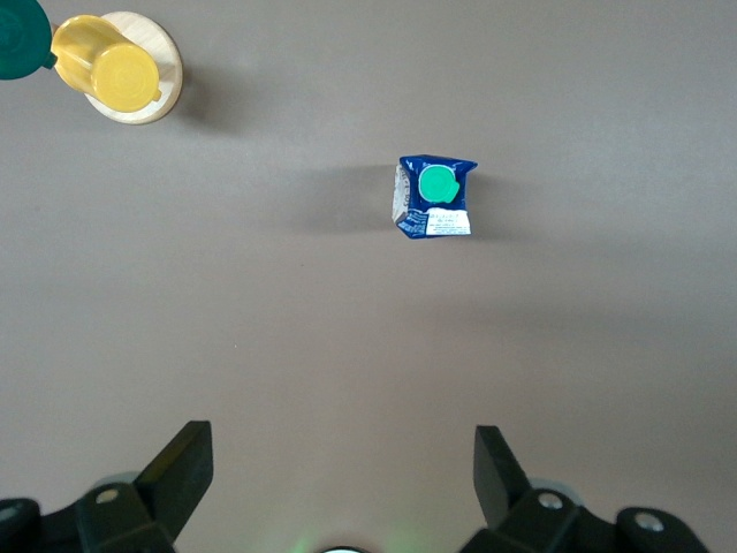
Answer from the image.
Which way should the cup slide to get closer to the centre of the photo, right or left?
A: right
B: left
A
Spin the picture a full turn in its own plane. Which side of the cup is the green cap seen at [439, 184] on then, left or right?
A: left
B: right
B
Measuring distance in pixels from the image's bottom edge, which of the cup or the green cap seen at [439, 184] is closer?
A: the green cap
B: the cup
A
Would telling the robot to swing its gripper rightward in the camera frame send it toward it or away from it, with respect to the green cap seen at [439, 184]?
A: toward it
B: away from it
A
